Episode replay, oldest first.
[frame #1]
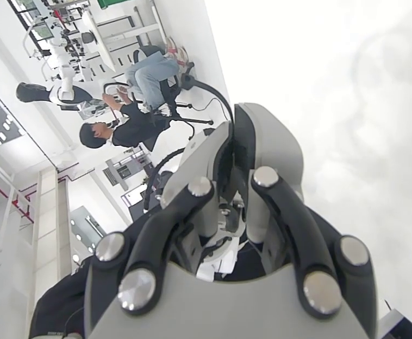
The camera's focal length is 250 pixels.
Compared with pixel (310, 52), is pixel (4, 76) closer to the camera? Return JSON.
{"estimate": false}
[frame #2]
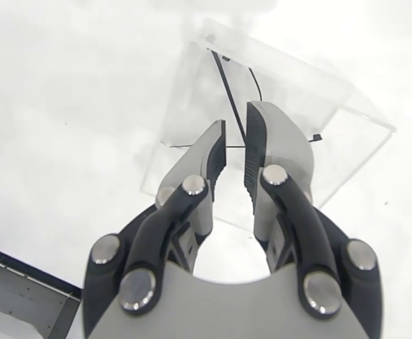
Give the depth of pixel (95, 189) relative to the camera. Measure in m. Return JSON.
{"estimate_m": 0.219}
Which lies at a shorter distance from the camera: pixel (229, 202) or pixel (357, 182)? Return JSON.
{"estimate": "pixel (357, 182)"}
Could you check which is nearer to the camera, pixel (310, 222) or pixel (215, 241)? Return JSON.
{"estimate": "pixel (310, 222)"}
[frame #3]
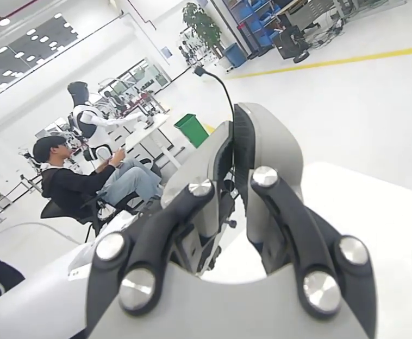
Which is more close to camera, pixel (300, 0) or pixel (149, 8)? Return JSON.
{"estimate": "pixel (300, 0)"}
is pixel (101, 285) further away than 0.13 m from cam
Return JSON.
{"estimate": false}
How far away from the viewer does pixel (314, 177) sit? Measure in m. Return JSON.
{"estimate_m": 0.584}
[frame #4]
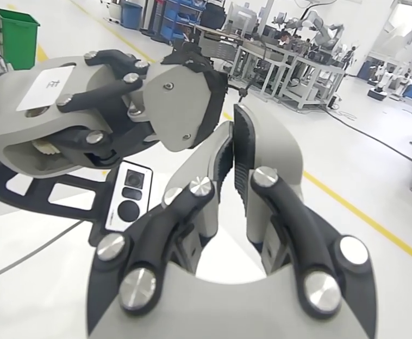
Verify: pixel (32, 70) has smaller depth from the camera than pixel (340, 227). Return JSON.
{"estimate": true}
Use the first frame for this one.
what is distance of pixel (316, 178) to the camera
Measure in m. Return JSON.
{"estimate_m": 0.378}
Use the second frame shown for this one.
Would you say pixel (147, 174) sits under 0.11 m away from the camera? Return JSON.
{"estimate": false}
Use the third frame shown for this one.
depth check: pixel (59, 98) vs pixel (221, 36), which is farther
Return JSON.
{"estimate": "pixel (59, 98)"}
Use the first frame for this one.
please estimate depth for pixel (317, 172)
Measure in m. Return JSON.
{"estimate_m": 0.368}
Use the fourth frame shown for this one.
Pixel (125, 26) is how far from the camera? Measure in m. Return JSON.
{"estimate_m": 4.599}
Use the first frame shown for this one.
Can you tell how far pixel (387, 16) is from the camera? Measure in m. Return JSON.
{"estimate_m": 0.162}
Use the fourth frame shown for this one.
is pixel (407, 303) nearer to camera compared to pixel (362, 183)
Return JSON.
{"estimate": true}
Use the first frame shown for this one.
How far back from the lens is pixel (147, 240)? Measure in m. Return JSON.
{"estimate_m": 0.077}
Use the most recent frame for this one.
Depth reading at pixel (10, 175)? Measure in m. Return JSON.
{"estimate_m": 0.186}
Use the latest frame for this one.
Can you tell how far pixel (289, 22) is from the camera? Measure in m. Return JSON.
{"estimate_m": 3.127}
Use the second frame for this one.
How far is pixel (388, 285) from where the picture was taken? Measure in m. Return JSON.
{"estimate_m": 0.231}
